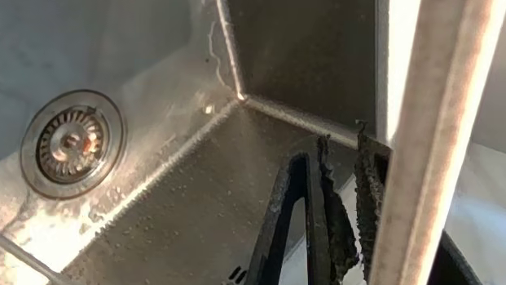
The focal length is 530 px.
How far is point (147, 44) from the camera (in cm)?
55.4
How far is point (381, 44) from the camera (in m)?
0.548
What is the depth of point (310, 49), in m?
0.602
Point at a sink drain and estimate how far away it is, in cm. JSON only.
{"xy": [72, 148], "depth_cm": 52.7}
